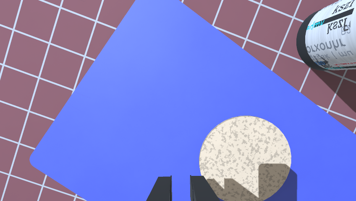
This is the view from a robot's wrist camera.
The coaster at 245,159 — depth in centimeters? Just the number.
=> 22.5
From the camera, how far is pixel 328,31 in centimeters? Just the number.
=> 17.2
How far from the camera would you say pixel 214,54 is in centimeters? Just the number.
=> 21.6
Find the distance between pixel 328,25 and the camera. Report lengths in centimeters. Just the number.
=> 17.2
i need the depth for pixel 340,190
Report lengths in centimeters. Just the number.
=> 23.5
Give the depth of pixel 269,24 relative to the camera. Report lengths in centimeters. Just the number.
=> 21.5
